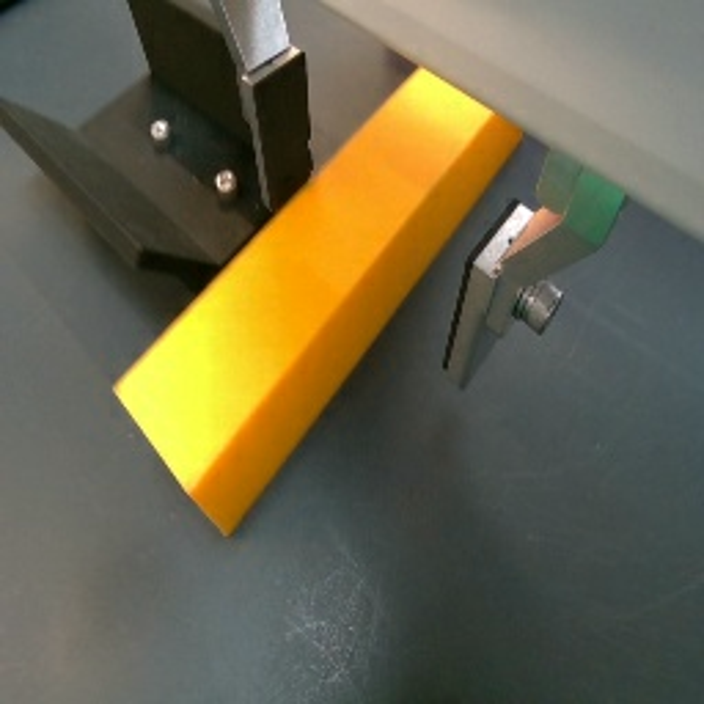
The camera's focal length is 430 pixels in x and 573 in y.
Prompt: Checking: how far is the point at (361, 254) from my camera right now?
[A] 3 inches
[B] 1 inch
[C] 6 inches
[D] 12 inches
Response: [C] 6 inches

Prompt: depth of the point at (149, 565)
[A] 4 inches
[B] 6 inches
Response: [B] 6 inches

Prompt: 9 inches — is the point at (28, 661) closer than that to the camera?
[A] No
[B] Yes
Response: [B] Yes

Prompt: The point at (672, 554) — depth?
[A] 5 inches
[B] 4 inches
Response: [A] 5 inches

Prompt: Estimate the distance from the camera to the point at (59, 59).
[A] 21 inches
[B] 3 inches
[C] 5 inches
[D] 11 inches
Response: [D] 11 inches

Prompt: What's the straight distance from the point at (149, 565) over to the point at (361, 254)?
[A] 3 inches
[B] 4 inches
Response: [B] 4 inches

